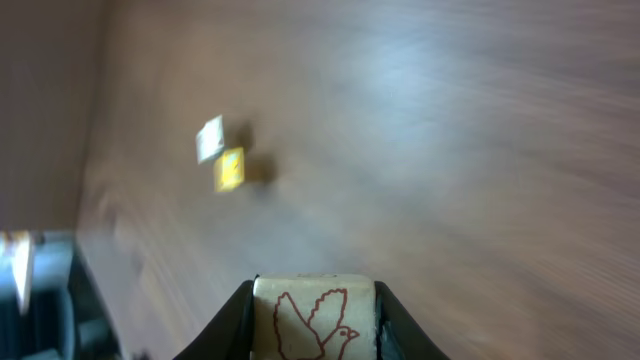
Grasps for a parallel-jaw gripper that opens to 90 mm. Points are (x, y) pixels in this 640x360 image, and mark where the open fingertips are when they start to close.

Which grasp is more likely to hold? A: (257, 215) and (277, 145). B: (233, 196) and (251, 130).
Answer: B

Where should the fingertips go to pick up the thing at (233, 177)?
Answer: [[238, 109], [242, 200]]

